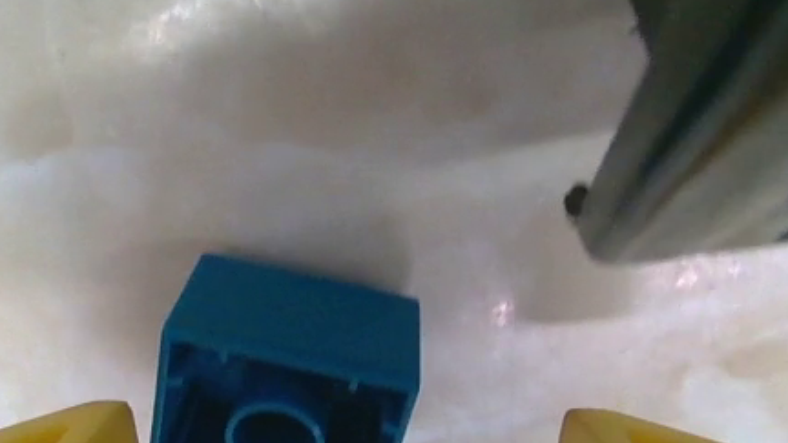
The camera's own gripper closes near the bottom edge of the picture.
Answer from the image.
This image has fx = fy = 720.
Q1. Tell me how to nudge the arm so it's aiming right at the blue plastic brick.
A1. left by 0.8 centimeters, then up by 0.7 centimeters

